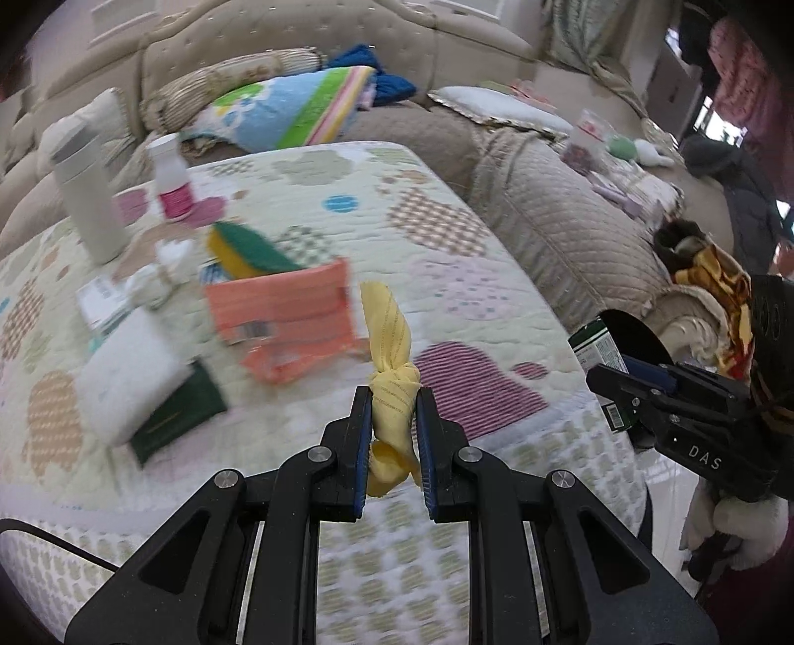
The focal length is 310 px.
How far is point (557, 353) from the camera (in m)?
0.266
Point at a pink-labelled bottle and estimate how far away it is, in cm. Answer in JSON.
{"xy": [171, 178], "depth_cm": 25.7}
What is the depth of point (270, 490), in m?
0.068
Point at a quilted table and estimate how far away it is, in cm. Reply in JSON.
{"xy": [447, 248], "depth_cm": 32.6}
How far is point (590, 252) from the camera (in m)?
0.709
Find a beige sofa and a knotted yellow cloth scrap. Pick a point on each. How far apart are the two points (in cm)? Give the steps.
Beige sofa: pixel (546, 208), depth ≈ 84.0 cm
Knotted yellow cloth scrap: pixel (390, 357), depth ≈ 12.5 cm
Gap in the image plane ≈ 62.3 cm
Depth gap = 84.0 − 12.5 = 71.5 cm
Total distance = √(gap in the image plane² + depth gap²) = √(62.3² + 71.5²) = 94.8 cm
